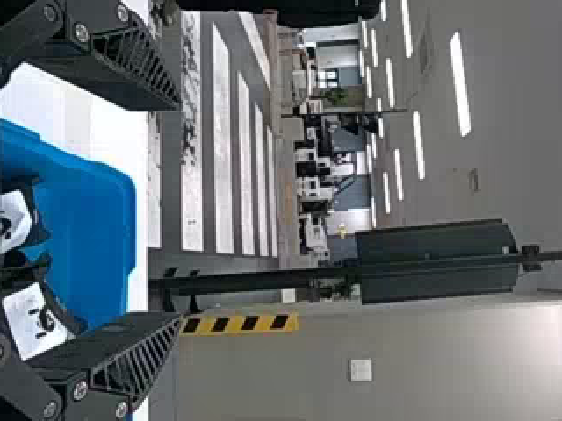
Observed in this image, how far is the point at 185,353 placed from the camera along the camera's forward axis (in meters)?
2.479

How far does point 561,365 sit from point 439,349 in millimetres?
708

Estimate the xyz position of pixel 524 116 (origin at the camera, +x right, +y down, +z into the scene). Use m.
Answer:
(2.038, -0.790, 2.990)

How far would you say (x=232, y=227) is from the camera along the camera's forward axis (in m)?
4.051

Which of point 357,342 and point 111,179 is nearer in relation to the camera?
point 111,179

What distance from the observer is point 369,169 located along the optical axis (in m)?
7.460

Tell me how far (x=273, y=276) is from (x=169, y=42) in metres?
1.945

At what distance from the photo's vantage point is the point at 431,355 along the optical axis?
7.296ft

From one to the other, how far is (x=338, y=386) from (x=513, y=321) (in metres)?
1.134

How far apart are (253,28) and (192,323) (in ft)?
16.090

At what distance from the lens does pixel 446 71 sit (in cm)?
482.3

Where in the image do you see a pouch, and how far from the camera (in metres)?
(37, 320), 0.352 metres

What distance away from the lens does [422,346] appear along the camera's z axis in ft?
7.346

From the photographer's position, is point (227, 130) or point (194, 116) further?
point (227, 130)

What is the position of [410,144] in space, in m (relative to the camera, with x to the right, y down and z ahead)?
(2.223, -1.134, 6.360)

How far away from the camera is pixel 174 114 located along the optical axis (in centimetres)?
276.2

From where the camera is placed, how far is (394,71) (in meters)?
6.599

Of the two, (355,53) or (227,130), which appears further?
(355,53)
